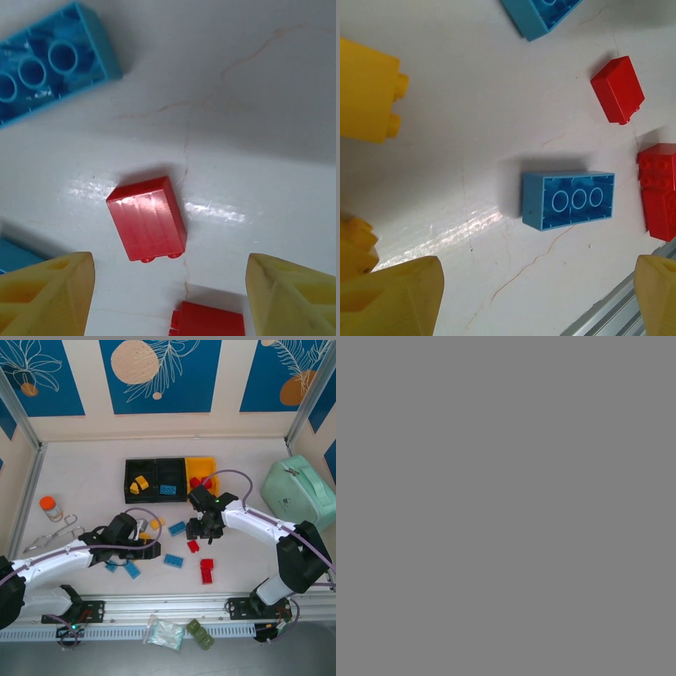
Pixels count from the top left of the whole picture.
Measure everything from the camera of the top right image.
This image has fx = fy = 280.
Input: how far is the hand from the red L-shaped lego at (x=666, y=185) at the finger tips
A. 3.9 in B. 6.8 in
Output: B.
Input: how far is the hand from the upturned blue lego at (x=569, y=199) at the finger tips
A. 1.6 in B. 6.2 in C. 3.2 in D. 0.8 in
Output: C.
